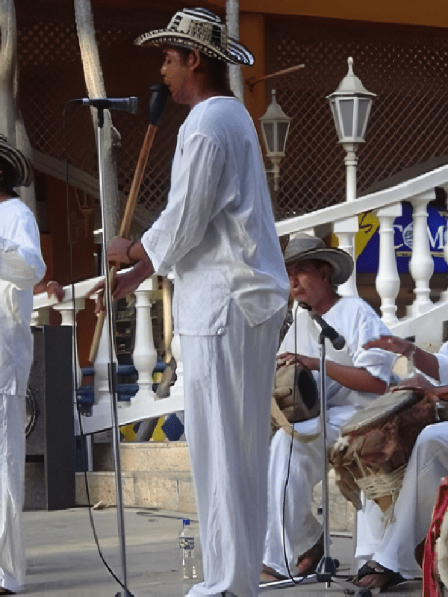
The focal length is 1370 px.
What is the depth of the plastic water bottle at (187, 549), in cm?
559.4
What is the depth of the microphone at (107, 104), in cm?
446.5
